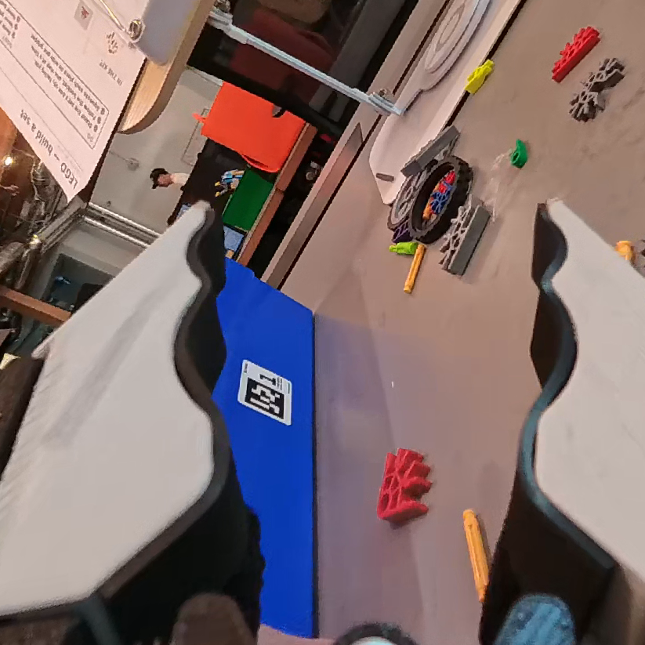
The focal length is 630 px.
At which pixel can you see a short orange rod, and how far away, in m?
[474, 551], 0.161 m

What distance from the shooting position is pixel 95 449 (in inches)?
3.17

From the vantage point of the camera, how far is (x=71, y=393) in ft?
0.291

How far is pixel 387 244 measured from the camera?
0.363 m

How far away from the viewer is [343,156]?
651 mm

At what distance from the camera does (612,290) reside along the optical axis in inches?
3.87

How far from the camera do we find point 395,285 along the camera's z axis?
12.55 inches

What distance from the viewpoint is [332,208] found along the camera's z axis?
1.897 feet

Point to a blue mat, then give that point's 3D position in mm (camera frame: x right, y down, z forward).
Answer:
[269,376], at (-26, 27, 354)

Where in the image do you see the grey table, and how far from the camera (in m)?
(448, 376), 0.221 m
